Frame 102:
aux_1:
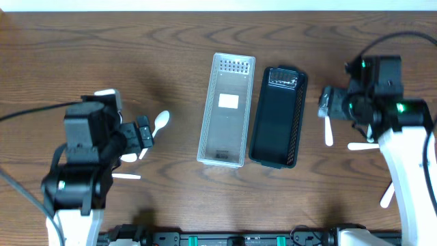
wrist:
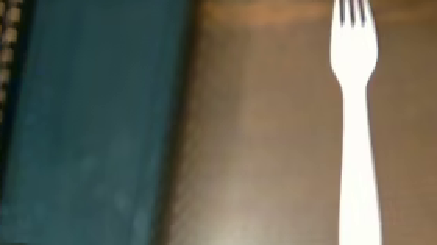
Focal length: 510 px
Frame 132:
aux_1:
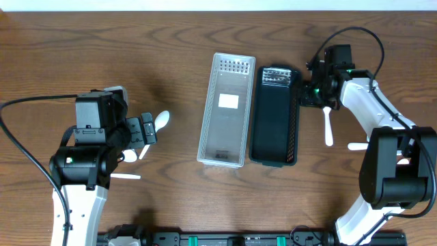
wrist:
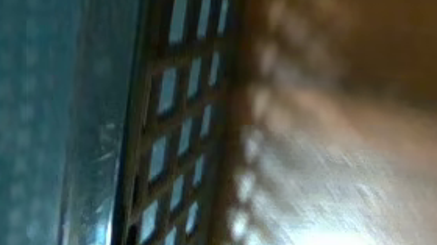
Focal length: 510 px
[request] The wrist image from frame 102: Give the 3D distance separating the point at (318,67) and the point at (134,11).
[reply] About 4.6 inches
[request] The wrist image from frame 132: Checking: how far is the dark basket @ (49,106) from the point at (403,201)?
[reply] About 4.6 inches
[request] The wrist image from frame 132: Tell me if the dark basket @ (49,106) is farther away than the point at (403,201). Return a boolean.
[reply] True
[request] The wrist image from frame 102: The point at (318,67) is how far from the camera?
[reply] About 11.5 inches
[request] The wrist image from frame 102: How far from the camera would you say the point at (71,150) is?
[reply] About 12.4 inches
